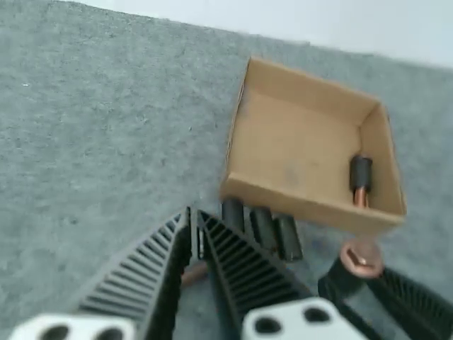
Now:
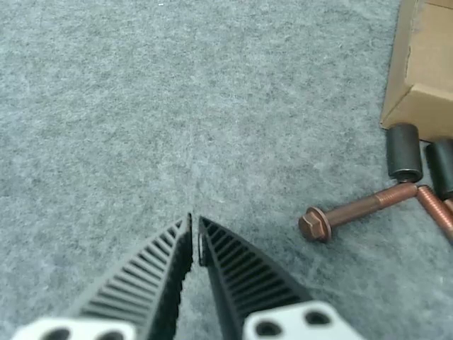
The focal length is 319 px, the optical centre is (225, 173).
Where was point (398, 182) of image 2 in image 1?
hidden
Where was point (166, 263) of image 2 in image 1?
on the gripper
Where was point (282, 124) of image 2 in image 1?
[140, 200]
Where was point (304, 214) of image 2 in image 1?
hidden
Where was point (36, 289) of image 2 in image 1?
out of view
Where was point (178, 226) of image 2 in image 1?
on the gripper
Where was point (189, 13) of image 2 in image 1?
[56, 96]
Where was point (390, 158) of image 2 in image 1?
hidden
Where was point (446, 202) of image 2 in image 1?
hidden
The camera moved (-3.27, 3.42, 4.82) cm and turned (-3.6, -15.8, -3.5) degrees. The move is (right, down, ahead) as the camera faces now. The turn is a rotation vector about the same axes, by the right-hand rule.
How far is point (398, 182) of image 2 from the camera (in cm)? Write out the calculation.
Same point in image 1: hidden, so can't triangulate
Estimated depth ≈ 18.2 cm
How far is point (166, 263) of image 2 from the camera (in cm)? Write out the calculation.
Same point in image 1: it moves with the camera, so can't triangulate
Estimated depth ≈ 9.7 cm
